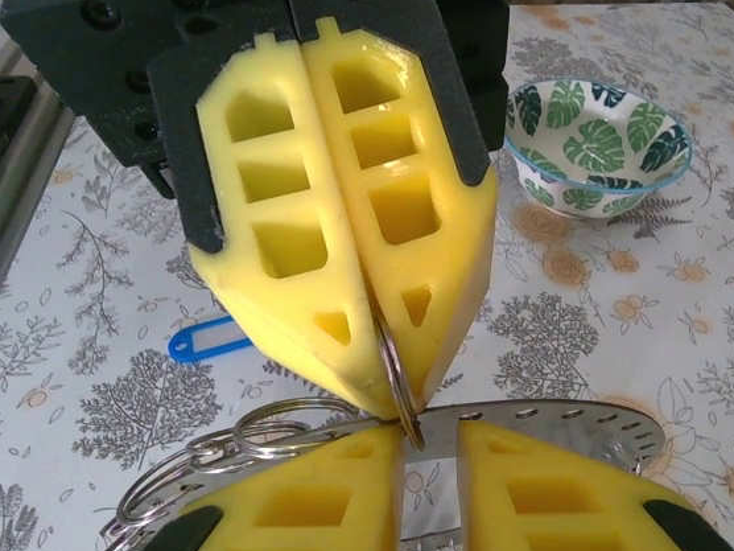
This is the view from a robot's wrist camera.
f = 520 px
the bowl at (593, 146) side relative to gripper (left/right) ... right
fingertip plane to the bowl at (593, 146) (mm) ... 303
